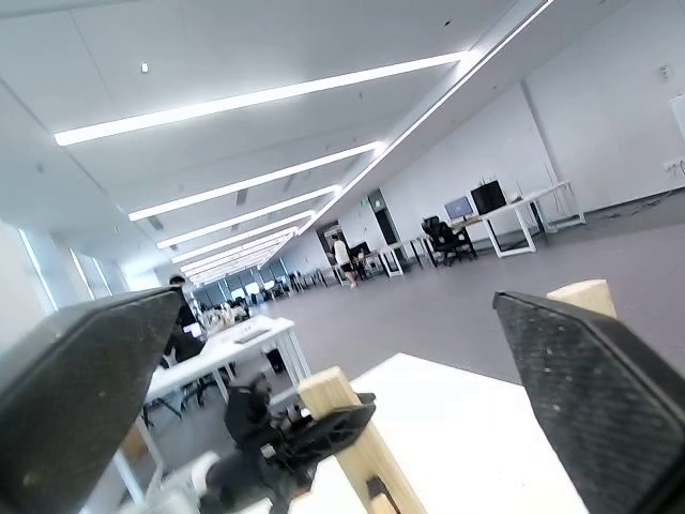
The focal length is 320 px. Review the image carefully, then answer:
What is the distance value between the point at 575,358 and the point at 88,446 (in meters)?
0.094

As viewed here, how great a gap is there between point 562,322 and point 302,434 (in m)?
0.227

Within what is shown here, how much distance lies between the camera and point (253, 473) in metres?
0.248

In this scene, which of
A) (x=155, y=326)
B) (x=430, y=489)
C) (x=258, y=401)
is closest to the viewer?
(x=155, y=326)

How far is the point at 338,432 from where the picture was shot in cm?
24.4

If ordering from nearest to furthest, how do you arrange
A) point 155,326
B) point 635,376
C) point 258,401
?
point 635,376 < point 155,326 < point 258,401

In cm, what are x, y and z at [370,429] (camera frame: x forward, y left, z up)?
(26.1, -2.3, -12.4)

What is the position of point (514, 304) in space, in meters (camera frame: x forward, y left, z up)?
(0.084, -0.044, -0.007)

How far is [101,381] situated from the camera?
6.3cm

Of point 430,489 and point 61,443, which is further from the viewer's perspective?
point 430,489

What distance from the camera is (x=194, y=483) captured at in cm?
25.8

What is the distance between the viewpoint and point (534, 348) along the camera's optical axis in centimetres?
7.6

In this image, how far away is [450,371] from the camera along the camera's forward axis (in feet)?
2.300

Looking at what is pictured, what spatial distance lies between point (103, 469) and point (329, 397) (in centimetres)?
20.0

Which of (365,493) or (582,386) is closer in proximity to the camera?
(582,386)

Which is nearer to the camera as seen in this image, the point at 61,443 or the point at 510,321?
the point at 61,443

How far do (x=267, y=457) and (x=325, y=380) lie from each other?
69 millimetres

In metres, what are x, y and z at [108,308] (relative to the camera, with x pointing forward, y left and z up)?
(0.066, 0.047, -0.007)

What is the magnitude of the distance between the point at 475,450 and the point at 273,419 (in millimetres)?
334

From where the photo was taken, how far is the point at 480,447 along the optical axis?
1.494ft

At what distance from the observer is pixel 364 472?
10.28 inches

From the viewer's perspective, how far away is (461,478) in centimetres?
41.5

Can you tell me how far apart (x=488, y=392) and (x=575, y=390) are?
1.907 feet
